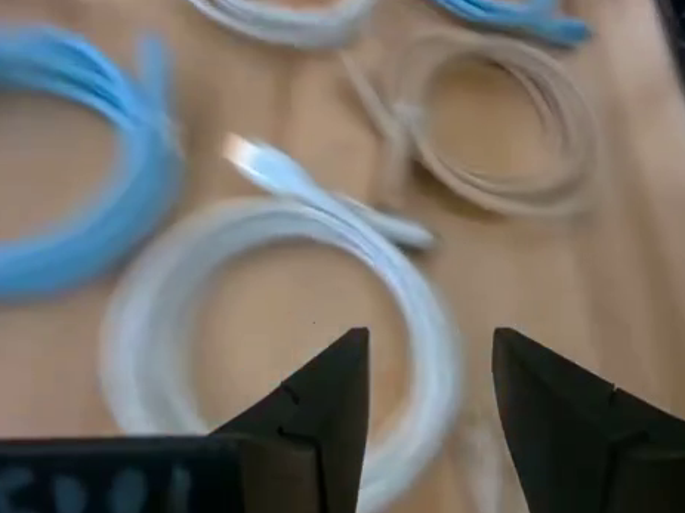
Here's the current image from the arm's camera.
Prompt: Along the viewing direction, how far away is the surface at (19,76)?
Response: The depth is 237 millimeters.

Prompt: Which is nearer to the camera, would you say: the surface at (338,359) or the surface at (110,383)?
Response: Going with the surface at (338,359).

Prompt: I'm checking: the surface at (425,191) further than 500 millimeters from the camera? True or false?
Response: false

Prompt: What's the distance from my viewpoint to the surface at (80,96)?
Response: I'd say 240 millimeters.

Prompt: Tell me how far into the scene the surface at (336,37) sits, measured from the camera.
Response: About 305 millimeters from the camera.

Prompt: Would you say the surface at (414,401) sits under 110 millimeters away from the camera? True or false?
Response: false

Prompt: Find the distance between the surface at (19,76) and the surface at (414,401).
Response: Estimated: 235 millimeters.

